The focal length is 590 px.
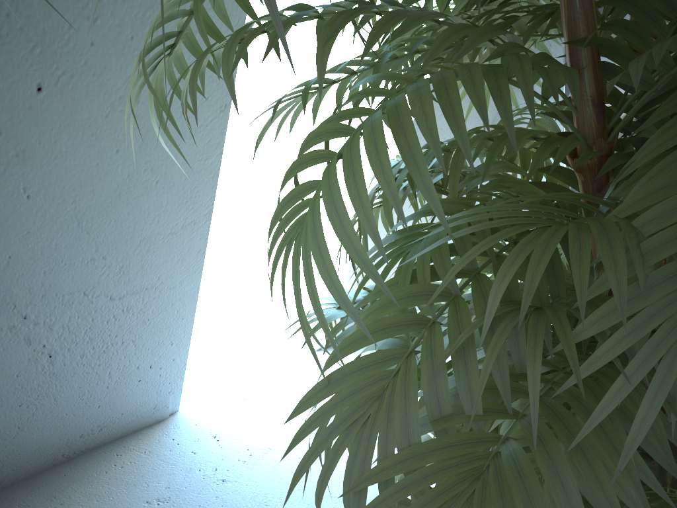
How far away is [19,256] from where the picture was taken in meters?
1.31

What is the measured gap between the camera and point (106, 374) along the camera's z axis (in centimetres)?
185

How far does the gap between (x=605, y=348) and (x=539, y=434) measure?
0.06 m

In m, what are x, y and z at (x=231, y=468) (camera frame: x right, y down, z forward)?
(-0.35, 0.71, 1.95)

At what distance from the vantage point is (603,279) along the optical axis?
1.14 feet

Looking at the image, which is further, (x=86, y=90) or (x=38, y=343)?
(x=38, y=343)

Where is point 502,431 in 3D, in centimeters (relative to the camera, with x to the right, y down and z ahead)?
(14, 15, 50)

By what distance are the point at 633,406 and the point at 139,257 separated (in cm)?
138

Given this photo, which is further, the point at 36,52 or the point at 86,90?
the point at 86,90

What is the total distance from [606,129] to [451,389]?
283 mm

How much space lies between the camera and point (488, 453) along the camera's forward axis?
342 millimetres

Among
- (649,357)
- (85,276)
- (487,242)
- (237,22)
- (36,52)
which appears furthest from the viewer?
(85,276)

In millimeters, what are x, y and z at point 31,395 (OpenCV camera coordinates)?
(-893, 410, 1704)

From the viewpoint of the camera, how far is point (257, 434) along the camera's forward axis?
6.96 ft

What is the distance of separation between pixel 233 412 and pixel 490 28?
6.83 ft

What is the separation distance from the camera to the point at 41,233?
1.30m

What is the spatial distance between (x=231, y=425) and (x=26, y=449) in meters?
0.68

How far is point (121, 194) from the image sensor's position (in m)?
1.35

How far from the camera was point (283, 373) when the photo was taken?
8.38ft

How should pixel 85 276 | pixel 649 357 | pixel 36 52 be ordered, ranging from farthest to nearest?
pixel 85 276 > pixel 36 52 > pixel 649 357

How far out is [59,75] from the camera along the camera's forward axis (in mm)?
1064

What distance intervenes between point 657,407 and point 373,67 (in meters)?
0.45
